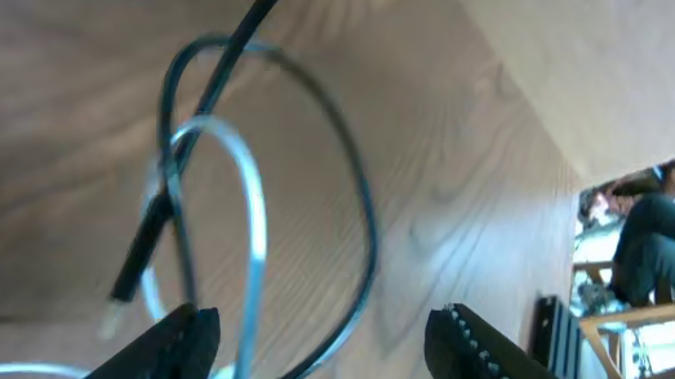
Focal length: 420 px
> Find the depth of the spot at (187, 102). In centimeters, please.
28.0cm.
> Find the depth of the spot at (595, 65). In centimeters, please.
67.2cm.
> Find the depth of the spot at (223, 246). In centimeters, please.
26.2cm.
